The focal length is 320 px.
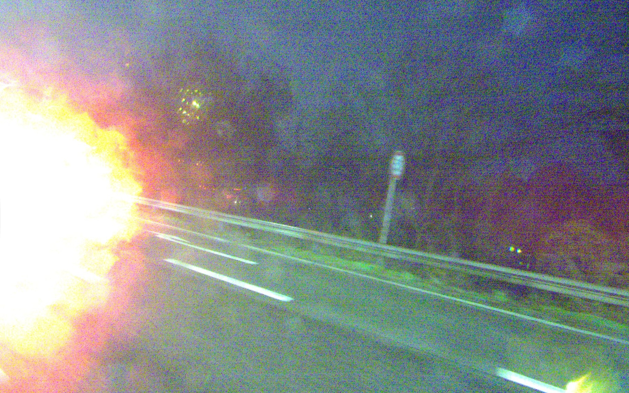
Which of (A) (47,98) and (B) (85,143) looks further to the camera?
(A) (47,98)

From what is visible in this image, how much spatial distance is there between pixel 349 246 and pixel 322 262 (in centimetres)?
85

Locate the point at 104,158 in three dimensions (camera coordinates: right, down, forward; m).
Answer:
(-14.52, -3.13, 22.20)

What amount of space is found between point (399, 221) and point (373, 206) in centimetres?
135

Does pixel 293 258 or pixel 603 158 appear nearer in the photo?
pixel 293 258

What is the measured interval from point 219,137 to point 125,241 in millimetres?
11102

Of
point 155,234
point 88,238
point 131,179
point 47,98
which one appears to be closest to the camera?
point 88,238

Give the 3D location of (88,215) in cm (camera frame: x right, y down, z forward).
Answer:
(-469, 20, 666)

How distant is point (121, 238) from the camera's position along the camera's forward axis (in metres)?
8.32

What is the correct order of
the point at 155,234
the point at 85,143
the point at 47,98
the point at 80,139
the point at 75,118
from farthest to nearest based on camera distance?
the point at 75,118 > the point at 47,98 > the point at 80,139 > the point at 85,143 > the point at 155,234

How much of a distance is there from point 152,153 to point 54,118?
94.8 feet

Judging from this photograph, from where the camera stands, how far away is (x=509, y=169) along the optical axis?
1134cm

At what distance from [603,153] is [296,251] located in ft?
59.3

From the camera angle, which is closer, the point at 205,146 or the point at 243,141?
the point at 205,146

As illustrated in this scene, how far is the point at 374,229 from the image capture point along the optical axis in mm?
14519

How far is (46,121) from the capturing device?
1490 inches

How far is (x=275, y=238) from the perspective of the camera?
11261 millimetres

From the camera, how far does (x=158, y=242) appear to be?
868cm

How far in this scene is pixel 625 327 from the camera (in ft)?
19.3

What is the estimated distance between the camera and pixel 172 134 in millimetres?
19309

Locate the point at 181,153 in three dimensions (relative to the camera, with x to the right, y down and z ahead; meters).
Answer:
(-8.51, -3.16, 20.54)

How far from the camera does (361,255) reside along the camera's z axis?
10575 millimetres

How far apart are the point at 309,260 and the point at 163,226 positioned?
6546 millimetres
